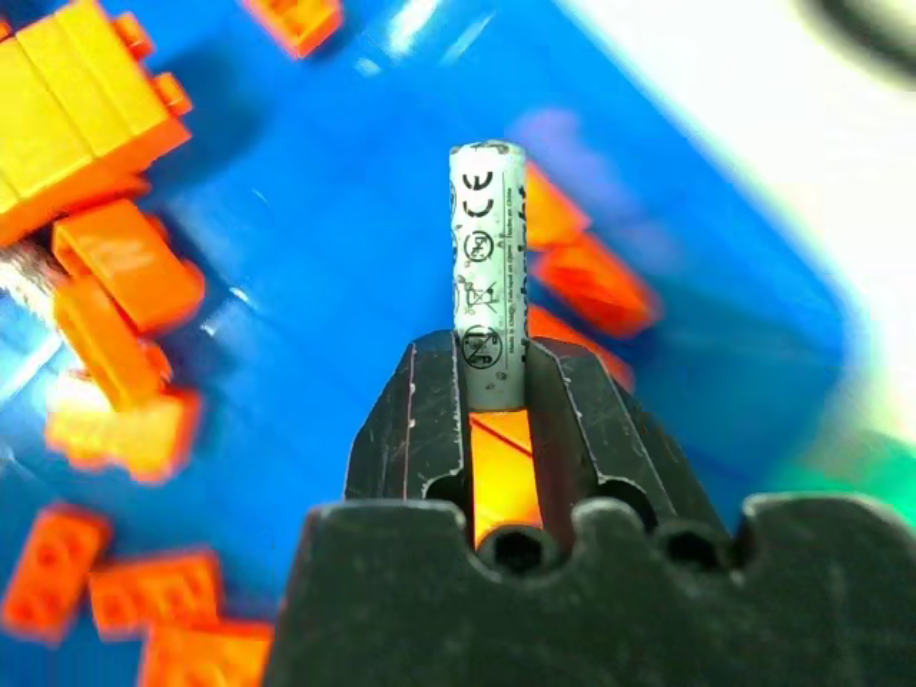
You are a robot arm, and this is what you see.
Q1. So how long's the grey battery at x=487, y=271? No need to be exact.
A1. 5 cm

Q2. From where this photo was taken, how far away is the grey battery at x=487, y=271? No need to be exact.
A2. 11 cm

